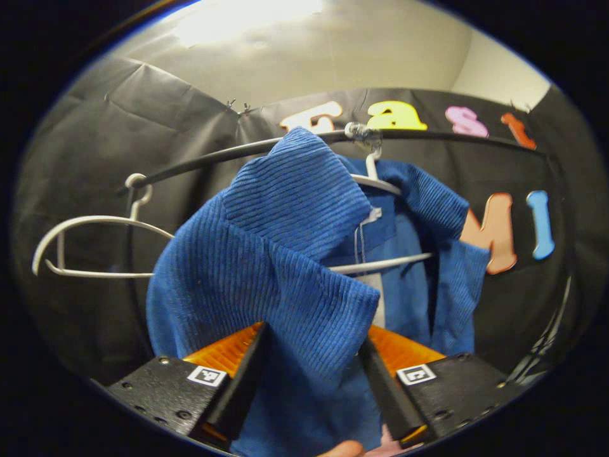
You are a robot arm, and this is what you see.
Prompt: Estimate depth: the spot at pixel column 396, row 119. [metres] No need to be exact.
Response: about 0.60 m

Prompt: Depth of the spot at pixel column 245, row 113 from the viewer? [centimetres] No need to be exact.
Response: about 85 cm

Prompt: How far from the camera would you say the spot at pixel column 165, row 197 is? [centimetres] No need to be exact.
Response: about 46 cm

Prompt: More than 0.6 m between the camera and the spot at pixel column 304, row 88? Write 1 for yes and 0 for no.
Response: 1

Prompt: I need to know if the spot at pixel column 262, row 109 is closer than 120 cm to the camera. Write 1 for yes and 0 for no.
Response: 1

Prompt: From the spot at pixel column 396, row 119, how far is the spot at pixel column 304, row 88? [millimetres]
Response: about 1103 mm

